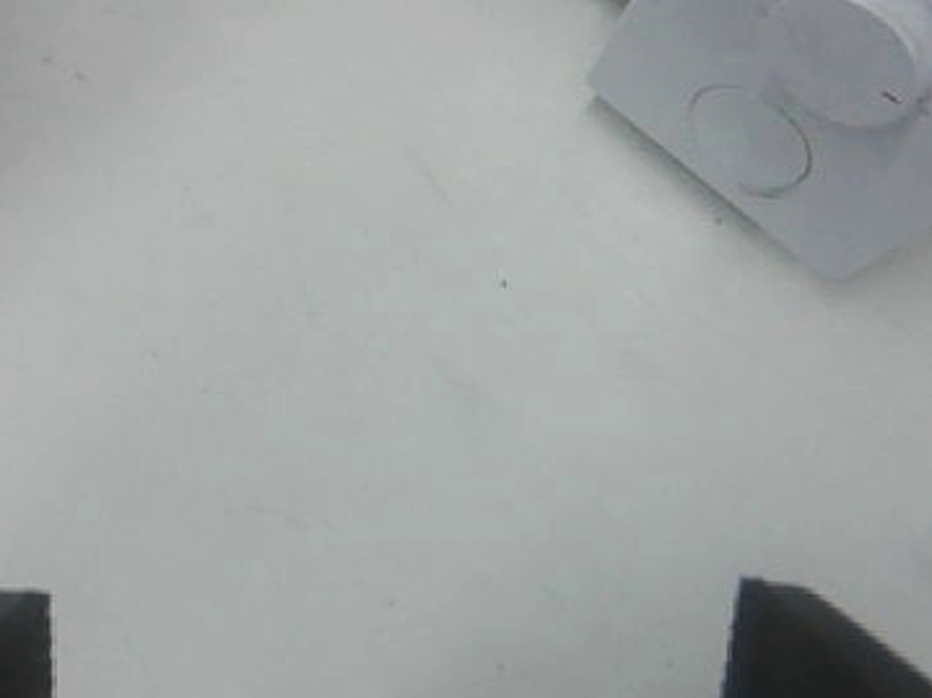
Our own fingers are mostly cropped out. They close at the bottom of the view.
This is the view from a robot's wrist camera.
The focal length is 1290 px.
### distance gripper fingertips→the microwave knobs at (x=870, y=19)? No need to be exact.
21 cm.

